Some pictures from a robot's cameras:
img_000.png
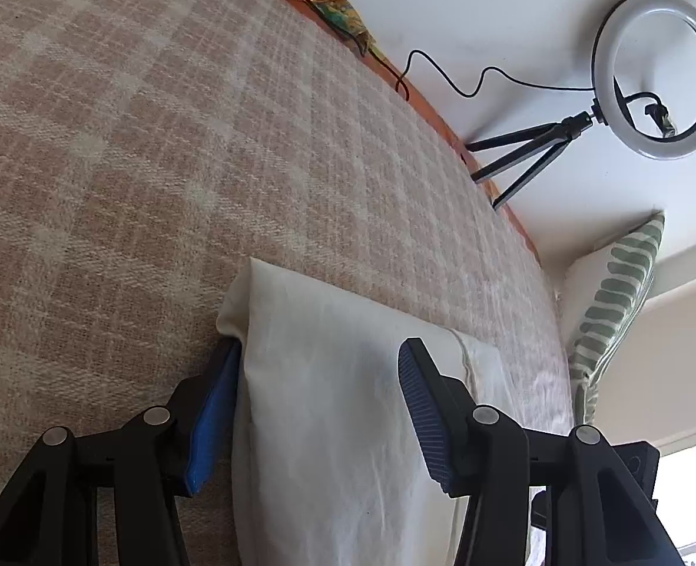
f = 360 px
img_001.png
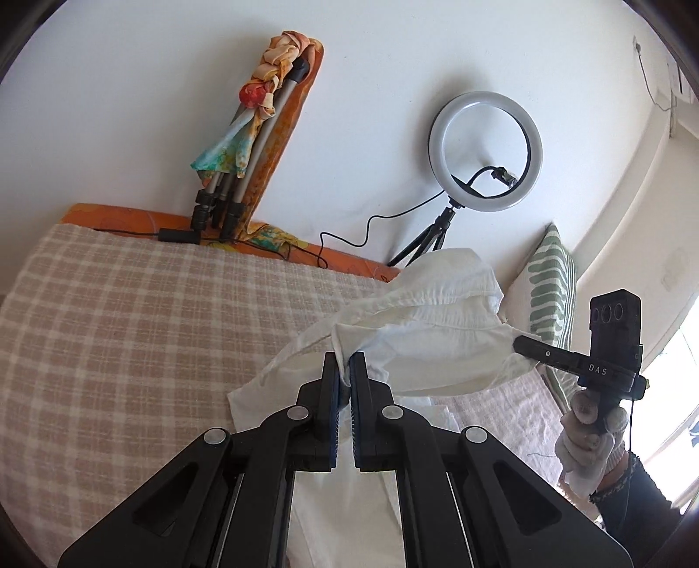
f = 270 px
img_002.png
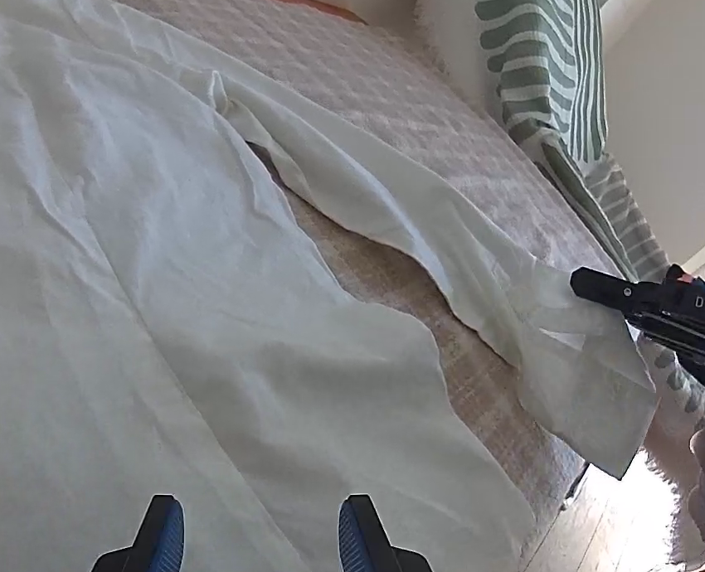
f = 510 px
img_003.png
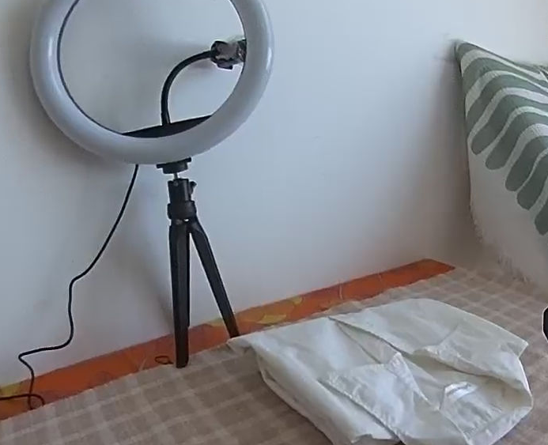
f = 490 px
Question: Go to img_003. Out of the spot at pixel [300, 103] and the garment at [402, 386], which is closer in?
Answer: the garment at [402, 386]

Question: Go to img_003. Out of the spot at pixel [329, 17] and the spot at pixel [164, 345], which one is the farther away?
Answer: the spot at pixel [329, 17]

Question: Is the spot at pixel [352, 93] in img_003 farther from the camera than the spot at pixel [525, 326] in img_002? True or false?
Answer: true

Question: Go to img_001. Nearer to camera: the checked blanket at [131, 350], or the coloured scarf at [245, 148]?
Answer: the checked blanket

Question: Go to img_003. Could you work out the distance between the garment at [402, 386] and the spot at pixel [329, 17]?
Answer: about 19.8 inches

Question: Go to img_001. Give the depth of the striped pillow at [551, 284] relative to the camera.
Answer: about 28.5 inches

